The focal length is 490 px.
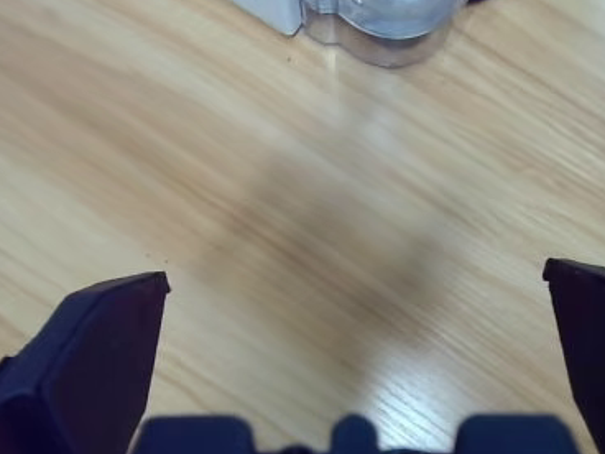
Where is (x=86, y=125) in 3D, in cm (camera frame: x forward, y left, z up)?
(27.5, 11.1, 5.1)

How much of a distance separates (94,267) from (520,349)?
219 mm

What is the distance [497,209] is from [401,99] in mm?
76

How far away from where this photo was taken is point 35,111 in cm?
27.9

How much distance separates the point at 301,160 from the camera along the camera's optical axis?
261 mm

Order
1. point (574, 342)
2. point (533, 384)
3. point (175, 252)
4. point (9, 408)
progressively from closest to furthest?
point (9, 408), point (574, 342), point (533, 384), point (175, 252)

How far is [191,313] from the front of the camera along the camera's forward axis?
0.818 feet

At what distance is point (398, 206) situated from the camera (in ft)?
0.82

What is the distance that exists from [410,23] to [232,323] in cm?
16.3

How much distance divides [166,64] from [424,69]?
0.442 feet

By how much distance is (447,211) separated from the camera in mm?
248

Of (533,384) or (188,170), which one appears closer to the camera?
(533,384)

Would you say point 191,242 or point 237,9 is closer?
point 191,242

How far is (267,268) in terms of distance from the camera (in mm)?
251

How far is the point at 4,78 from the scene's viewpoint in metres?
0.28

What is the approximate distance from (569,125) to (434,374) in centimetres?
14.7

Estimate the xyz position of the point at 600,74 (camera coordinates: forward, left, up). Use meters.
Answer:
(0.255, -0.156, 0.080)

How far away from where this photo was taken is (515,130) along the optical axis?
0.25 meters

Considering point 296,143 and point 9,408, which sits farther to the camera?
point 296,143

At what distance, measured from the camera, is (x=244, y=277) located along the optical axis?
0.25m

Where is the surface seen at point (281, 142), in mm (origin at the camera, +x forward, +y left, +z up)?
(264, 10, 43)

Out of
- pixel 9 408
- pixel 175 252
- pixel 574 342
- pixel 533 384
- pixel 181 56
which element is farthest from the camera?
pixel 181 56

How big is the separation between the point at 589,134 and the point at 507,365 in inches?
5.03
